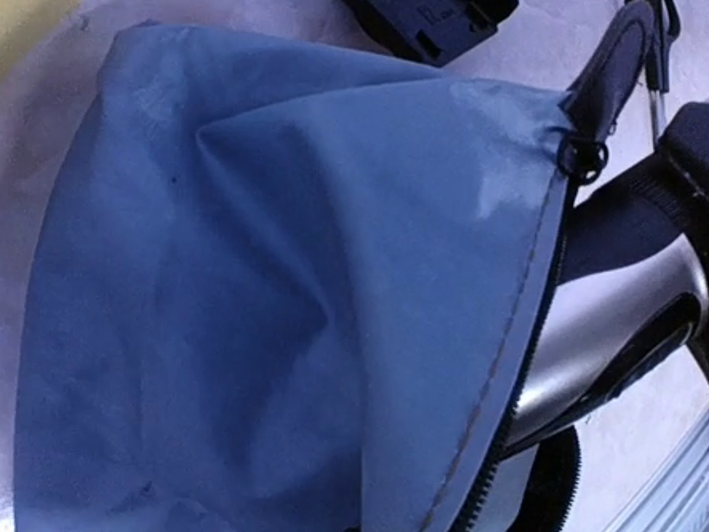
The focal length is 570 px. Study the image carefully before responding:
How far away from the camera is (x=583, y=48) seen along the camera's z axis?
0.220m

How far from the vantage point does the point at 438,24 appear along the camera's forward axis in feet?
0.522

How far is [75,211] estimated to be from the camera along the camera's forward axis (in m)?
0.123

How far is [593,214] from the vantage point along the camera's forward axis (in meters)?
0.099

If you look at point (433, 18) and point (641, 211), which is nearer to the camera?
point (641, 211)

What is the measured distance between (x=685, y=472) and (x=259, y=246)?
13.90 inches

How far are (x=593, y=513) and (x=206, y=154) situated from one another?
0.869 feet

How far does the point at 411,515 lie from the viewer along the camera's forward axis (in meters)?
0.074

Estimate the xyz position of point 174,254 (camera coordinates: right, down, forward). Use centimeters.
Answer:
(-4.4, -0.3, 13.4)

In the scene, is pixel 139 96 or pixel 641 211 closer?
pixel 641 211

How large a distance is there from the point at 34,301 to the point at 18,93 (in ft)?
0.165

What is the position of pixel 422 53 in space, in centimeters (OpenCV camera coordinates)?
(1.9, -6.1, 15.3)

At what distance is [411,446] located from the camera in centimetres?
7.6

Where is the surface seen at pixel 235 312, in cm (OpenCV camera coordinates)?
(-2.9, 1.1, 13.3)

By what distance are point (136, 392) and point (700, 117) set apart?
0.145 m

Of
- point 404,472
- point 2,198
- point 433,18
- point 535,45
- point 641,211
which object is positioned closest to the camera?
point 404,472

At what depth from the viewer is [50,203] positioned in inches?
4.82

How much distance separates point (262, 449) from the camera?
0.426ft

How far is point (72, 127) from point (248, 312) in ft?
0.208

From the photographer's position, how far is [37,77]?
0.118 meters

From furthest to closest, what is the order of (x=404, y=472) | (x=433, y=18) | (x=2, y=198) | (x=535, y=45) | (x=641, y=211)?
(x=535, y=45) → (x=433, y=18) → (x=2, y=198) → (x=641, y=211) → (x=404, y=472)

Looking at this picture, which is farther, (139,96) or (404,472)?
(139,96)

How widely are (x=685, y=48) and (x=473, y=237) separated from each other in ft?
0.933
